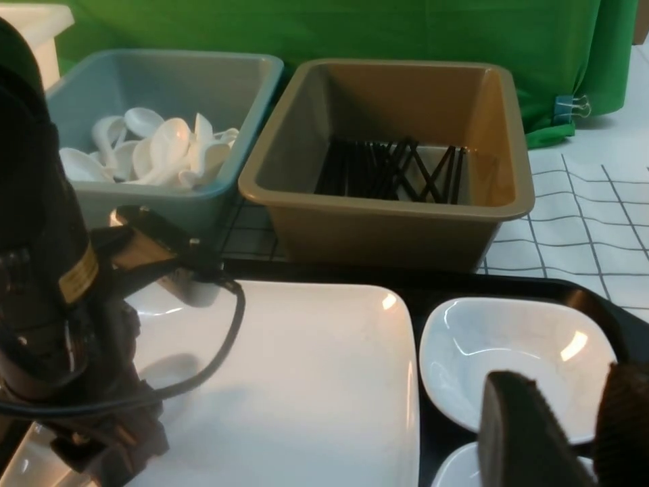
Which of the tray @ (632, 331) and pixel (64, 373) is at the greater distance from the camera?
the tray @ (632, 331)
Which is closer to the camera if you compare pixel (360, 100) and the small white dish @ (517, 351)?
the small white dish @ (517, 351)
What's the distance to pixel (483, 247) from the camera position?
approx. 49.0 cm
